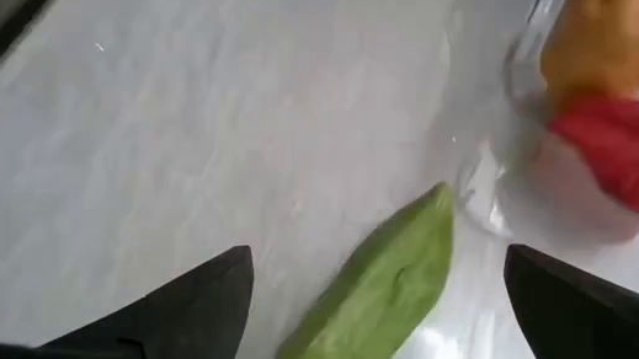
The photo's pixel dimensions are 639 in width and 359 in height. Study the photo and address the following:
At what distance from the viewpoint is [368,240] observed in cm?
24.2

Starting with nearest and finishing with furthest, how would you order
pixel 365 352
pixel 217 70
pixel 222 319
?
pixel 222 319 → pixel 365 352 → pixel 217 70

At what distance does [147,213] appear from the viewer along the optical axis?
26.4 cm

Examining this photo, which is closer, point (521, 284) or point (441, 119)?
point (521, 284)

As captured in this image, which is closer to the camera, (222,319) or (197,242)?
(222,319)

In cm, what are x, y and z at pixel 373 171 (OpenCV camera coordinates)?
(3.8, -0.5, 27.7)

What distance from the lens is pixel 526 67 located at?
324mm

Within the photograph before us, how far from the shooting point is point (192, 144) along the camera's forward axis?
0.954ft

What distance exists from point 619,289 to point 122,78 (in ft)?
1.124

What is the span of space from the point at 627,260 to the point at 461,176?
4.56 inches

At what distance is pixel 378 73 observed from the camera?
322mm

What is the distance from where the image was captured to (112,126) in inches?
11.79

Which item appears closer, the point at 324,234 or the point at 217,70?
the point at 324,234

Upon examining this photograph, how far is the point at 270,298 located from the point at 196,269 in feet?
0.498

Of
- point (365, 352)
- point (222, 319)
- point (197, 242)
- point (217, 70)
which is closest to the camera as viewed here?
point (222, 319)

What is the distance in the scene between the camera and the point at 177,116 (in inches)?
11.94

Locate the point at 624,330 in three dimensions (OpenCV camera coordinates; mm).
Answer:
(51, 25, 62)

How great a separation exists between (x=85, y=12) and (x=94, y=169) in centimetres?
16.6

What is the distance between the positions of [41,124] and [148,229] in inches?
4.94

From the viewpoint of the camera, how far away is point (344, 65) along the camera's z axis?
0.326 metres

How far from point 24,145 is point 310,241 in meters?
0.217

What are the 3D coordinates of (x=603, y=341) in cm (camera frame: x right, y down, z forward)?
(5.1, 2.9, 6.7)

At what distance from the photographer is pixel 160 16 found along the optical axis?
14.05 inches
